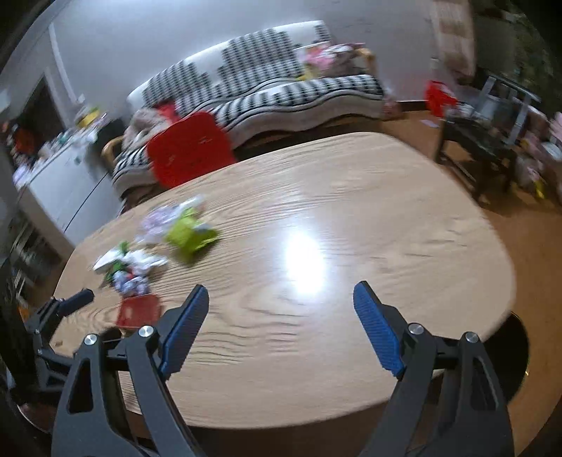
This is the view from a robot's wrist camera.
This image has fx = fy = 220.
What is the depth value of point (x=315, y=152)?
The camera is 457 mm from point (x=315, y=152).
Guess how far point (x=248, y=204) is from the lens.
I'd say 389 mm.
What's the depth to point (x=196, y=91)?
Roughly 1189 mm from the viewpoint.
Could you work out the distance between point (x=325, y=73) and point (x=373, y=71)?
Estimated: 265 mm.
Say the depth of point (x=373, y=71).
830 mm.
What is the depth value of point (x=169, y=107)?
1175 mm.
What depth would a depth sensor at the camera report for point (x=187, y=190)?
Somewhere near 503 mm.
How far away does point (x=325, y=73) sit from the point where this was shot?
Maybe 929 mm.
